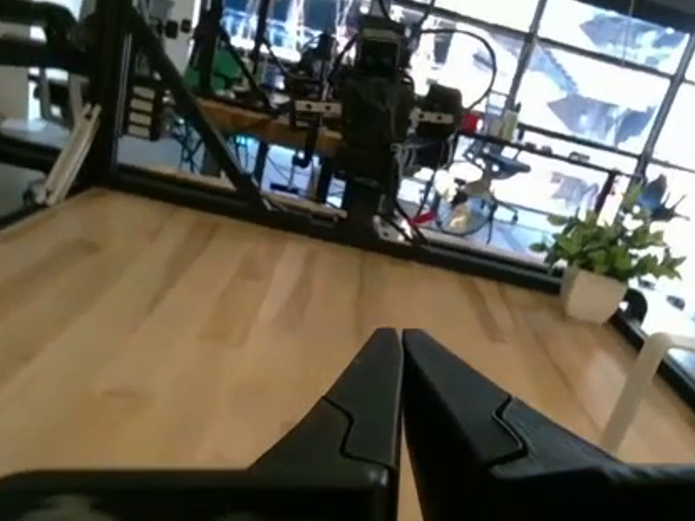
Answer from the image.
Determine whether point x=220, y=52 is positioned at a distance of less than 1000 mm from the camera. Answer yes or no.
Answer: No
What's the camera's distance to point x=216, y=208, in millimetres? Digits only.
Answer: 763
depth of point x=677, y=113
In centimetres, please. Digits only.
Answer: 460.4
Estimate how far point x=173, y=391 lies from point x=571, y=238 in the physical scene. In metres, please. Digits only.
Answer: 0.520
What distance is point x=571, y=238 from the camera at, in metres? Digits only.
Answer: 0.684
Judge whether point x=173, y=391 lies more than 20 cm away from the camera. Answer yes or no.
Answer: Yes
